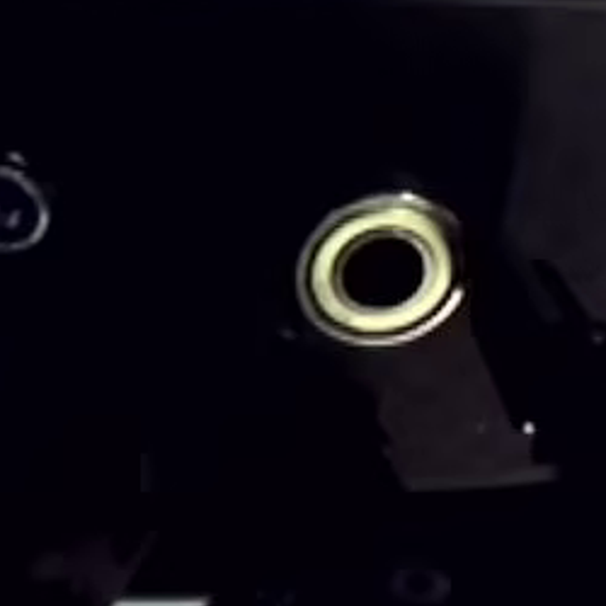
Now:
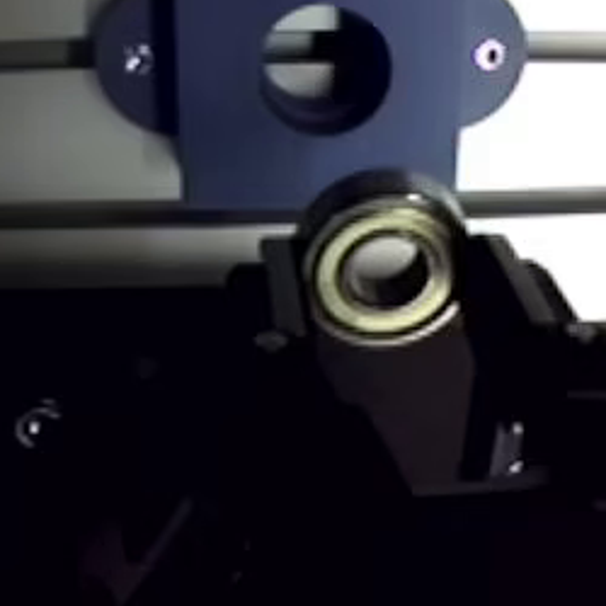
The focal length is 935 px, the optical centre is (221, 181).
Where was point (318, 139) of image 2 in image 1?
out of view
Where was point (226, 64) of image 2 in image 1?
out of view
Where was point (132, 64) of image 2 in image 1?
out of view
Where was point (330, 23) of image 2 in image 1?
out of view
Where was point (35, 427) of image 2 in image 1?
out of view
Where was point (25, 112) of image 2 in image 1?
out of view
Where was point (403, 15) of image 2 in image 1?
out of view
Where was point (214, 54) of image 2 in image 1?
out of view
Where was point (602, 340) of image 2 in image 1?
on the gripper
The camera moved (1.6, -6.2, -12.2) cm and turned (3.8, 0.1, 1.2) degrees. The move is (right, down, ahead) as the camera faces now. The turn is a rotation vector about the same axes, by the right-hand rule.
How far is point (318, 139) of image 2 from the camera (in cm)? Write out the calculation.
Match in image 1: out of view, so can't triangulate
Depth ≈ 24.2 cm
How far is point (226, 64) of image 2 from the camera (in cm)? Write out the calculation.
Match in image 1: out of view, so can't triangulate
Depth ≈ 23.4 cm
